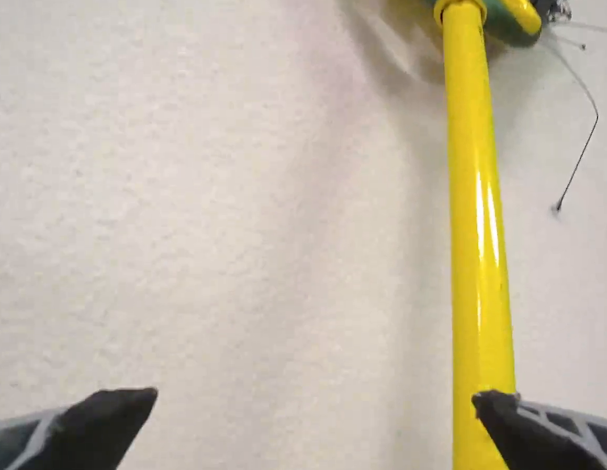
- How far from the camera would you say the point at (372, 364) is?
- About 29.4 centimetres from the camera.
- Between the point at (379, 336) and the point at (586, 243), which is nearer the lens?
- The closer one is the point at (379, 336).
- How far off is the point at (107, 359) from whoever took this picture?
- Maybe 22.2 centimetres.
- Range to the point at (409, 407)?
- About 30.0 centimetres from the camera.
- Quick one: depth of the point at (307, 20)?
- That's 33.2 centimetres.
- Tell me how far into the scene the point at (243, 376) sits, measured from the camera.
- Approximately 25.2 centimetres.
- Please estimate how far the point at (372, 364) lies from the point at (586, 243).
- Best guess: 27.3 centimetres.
